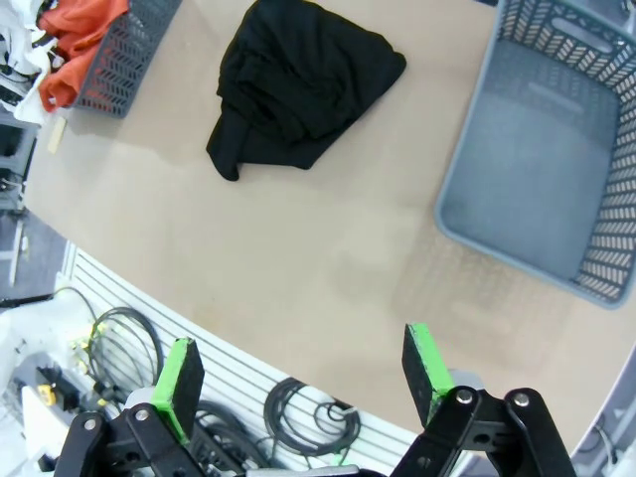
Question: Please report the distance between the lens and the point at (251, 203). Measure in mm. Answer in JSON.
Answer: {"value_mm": 491}

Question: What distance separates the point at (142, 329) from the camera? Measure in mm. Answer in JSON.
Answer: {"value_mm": 721}

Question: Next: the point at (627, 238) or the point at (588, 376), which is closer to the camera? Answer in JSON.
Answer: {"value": "point at (627, 238)"}

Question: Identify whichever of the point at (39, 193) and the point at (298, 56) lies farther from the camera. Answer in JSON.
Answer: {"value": "point at (39, 193)"}

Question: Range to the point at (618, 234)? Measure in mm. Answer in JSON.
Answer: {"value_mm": 303}

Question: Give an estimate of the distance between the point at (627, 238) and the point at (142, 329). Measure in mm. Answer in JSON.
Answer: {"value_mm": 858}

